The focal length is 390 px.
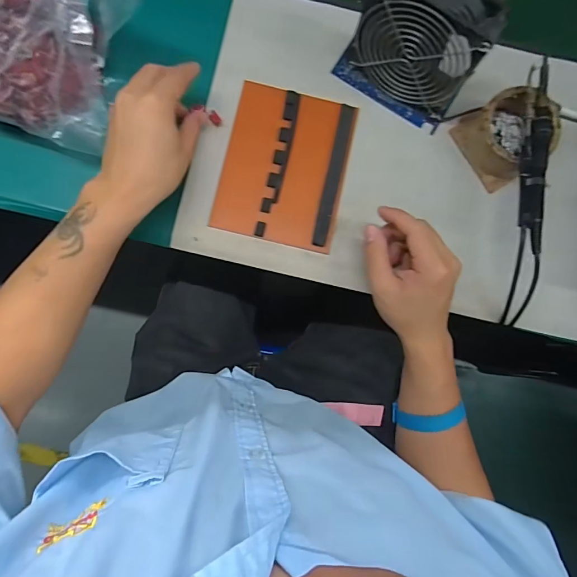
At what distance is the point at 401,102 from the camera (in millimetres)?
438

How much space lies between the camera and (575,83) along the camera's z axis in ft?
1.55

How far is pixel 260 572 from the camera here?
20.3 centimetres

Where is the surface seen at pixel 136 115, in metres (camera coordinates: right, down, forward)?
(-0.129, -0.147, 0.334)

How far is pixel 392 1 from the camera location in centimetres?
34.6

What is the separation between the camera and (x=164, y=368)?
0.54 metres

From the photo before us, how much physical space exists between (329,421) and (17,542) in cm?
28.4

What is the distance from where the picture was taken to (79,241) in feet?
1.08

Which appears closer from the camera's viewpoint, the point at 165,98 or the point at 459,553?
the point at 459,553

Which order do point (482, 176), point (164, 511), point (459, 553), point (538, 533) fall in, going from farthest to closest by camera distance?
point (482, 176) → point (538, 533) → point (459, 553) → point (164, 511)

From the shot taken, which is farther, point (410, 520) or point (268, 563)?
point (410, 520)

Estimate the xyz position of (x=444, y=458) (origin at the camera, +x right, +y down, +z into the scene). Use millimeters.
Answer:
(163, 177, 411)

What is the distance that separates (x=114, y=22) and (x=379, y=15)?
0.809 ft

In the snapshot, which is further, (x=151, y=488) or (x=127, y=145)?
(x=127, y=145)

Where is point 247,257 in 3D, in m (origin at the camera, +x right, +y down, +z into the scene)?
(-0.044, -0.034, 0.425)

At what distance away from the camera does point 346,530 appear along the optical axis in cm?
25.5

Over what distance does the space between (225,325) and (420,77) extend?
39.1 centimetres

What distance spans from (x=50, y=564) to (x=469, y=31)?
1.557ft

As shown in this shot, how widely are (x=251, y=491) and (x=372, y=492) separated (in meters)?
0.10

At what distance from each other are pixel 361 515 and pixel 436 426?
177 mm

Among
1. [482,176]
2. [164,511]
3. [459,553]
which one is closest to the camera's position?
[164,511]

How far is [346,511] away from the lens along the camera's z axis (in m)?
0.28

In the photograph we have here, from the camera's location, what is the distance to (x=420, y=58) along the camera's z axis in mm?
381
